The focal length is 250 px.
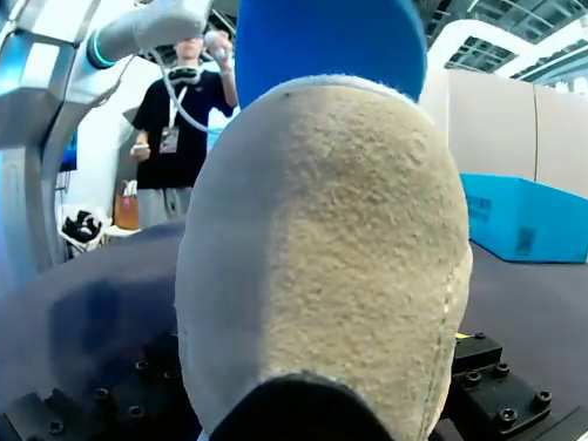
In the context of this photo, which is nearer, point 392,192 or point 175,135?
point 392,192

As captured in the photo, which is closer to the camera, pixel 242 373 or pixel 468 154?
pixel 242 373

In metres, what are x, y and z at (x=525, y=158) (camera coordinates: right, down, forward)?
(1.757, -0.520, 1.236)

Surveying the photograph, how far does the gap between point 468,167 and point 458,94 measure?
0.62 meters

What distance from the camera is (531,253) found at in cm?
27.3

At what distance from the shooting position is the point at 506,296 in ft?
0.61

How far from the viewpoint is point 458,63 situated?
11.888 ft

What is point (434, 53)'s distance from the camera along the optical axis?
355.4 cm

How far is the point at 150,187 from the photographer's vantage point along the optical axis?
41.06 inches

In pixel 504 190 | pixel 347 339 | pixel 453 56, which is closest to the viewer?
pixel 347 339

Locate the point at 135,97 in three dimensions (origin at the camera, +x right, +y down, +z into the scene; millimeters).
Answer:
(-2152, -1628, 2493)

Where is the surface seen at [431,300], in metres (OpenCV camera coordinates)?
(0.030, 0.018, 0.046)

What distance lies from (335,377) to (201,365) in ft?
0.11

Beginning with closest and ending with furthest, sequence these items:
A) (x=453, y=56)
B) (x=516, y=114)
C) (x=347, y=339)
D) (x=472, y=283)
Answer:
(x=347, y=339) < (x=472, y=283) < (x=516, y=114) < (x=453, y=56)

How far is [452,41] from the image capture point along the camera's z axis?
9.791ft

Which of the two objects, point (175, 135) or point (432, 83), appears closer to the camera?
point (175, 135)

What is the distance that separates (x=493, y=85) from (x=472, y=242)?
1878 millimetres

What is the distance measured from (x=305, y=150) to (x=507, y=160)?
2.12 meters

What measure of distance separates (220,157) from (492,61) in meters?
5.87

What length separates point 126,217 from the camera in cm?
165.6

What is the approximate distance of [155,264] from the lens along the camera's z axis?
0.26 meters

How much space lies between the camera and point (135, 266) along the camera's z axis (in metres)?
0.25

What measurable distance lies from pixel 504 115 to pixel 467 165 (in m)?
0.56
